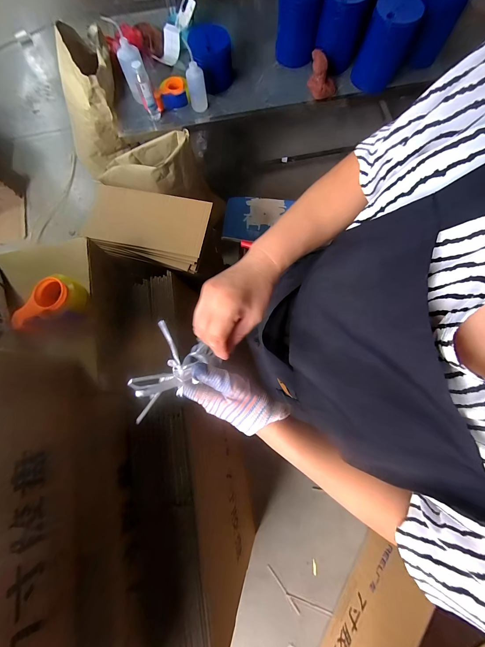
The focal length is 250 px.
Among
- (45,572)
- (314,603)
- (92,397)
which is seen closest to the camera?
(45,572)

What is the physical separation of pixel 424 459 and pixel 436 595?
0.16 metres

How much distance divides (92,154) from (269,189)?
3.330ft

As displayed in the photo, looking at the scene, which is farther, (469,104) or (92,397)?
(92,397)

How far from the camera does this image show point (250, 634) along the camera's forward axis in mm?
1078

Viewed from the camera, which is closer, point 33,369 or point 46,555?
point 46,555

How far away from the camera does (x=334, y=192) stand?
0.29 m

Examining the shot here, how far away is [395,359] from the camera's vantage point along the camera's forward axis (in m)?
0.20

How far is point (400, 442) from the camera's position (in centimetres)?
20.6

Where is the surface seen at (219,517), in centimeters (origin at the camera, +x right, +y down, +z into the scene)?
(-7.5, 65.2, 86.2)

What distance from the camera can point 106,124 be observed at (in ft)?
3.98

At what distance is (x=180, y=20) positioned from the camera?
47.86 inches

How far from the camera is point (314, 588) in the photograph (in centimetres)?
111.2

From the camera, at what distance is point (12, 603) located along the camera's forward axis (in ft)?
1.27

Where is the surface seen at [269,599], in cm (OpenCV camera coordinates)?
(11.8, 117.4, 110.1)

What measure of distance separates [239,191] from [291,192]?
0.34 meters

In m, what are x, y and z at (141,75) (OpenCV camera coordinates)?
(-0.401, -0.986, 0.986)

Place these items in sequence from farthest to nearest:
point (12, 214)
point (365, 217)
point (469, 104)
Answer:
1. point (12, 214)
2. point (365, 217)
3. point (469, 104)

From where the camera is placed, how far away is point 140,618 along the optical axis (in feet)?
1.91

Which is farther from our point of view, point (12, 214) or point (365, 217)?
point (12, 214)

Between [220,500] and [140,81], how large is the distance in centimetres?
162.5

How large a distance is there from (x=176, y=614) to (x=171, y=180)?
1.43m

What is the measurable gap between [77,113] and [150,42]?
496 mm
